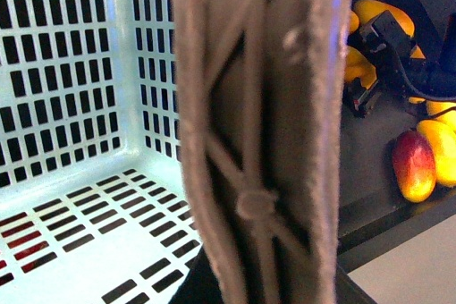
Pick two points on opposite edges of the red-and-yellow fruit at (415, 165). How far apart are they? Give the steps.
Real span ~ 6.5 cm
Opposite edges: (394, 171), (434, 161)
Span in pixels = sqrt((434 - 394)**2 + (171 - 161)**2) = 41 px
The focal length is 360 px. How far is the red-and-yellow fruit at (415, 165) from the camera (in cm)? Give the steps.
Distance = focal length * real span / span in pixels = 360 * 6.5 / 41 = 57.1 cm
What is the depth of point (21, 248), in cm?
25.9
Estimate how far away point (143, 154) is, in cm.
34.8
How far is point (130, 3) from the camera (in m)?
0.30
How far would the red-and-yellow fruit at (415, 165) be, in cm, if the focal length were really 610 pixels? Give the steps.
Distance = focal length * real span / span in pixels = 610 * 6.5 / 41 = 96.7 cm
